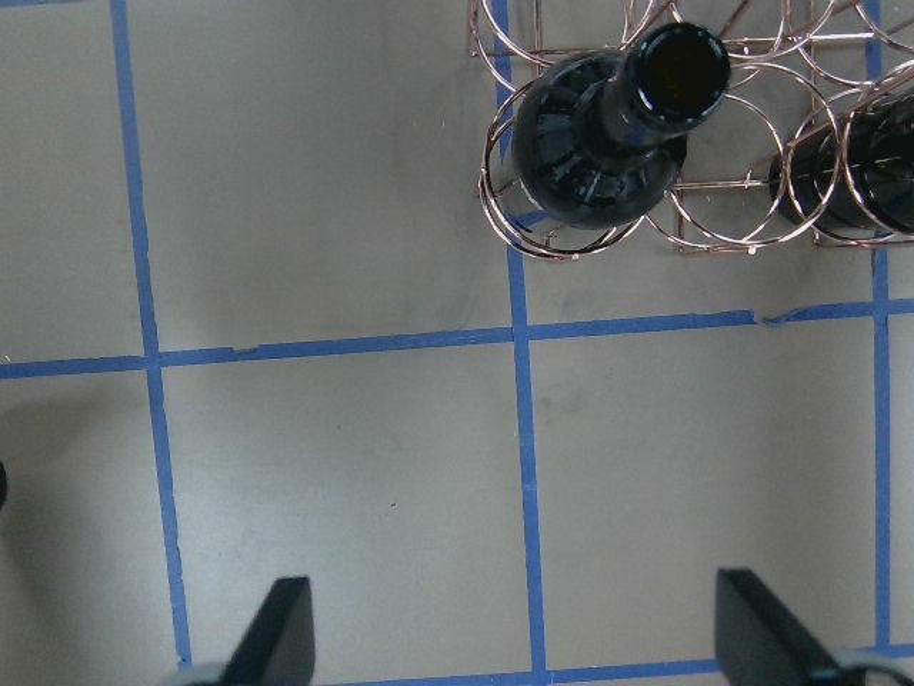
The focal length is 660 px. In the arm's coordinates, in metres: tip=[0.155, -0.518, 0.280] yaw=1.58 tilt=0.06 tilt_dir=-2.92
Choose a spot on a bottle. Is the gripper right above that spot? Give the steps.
Bottle: at (597, 142)
Going straight down, the gripper lands at: (485, 417)
Error right in the image ≈ 0.036 m
Error up in the image ≈ 0.126 m
Image right, in the arm's axes = (cos(yaw), sin(yaw)) = (cos(1.58), sin(1.58)) = (-0.009, 1.000)
Image up, in the arm's axes = (-sin(yaw), cos(yaw)) = (-1.000, -0.009)
Move = error right * image right + error up * image up = 0.036 * (-0.009, 1.000) + 0.126 * (-1.000, -0.009) = (-0.126, 0.035) m
New position = tip + move = (0.155, -0.518) + (-0.126, 0.035) = (0.029, -0.483) m
Length of the move = sqrt((-0.126)^2 + 0.035^2) = 0.131 m
Lined up (within 0.02 m)? 0.131 >= 0.02, so no
